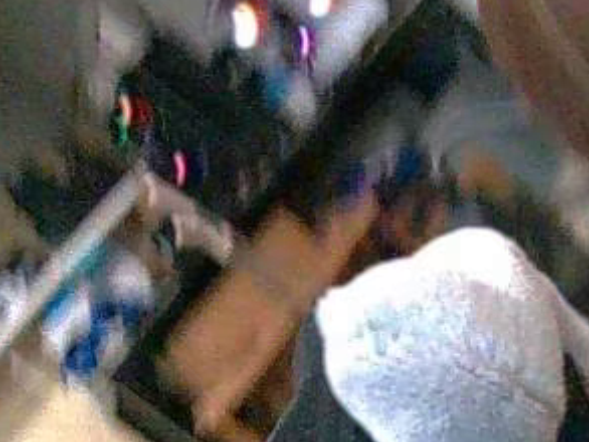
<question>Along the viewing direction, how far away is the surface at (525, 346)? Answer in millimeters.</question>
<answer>Along the camera's viewing axis, the surface at (525, 346) is 64 mm out.</answer>
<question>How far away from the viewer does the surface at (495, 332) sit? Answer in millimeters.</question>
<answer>The surface at (495, 332) is at a depth of 64 mm.</answer>
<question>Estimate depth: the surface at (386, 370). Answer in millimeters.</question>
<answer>The depth of the surface at (386, 370) is 62 mm.</answer>
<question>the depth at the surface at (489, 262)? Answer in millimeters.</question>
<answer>The distance between the lens and the surface at (489, 262) is 72 mm.</answer>
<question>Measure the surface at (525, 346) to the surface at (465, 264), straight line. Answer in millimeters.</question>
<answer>Taking depth into account, the surface at (525, 346) and the surface at (465, 264) are 10 mm apart.</answer>
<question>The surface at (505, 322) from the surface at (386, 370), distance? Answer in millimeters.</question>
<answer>The surface at (505, 322) and the surface at (386, 370) sit about 11 mm from each other.</answer>
